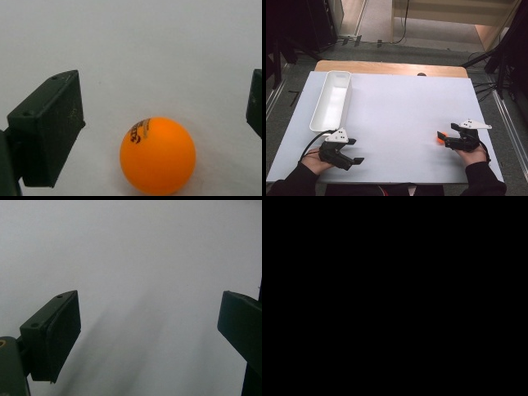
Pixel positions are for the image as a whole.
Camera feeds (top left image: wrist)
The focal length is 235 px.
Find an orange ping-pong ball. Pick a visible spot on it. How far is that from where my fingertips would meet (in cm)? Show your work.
Where the fingertips would meet: at (166, 107), depth ≈ 11.2 cm
Orange ping-pong ball: at (158, 154), depth ≈ 11.3 cm
Forward = object depth - fingertip depth = 11.3 - 11.2 = 0.1 cm
Right of the fingertips ≈ -0.4 cm
Down from the fingertips ≈ 2.3 cm
Straight-line distance = √(forward² + right² + down²) = √(0.1² + (-0.4)² + 2.3²) = 2.3 cm
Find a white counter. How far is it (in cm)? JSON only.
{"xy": [179, 25], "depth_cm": 20.8}
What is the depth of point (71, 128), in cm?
9.2
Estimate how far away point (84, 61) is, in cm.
19.7
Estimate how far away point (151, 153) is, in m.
0.113
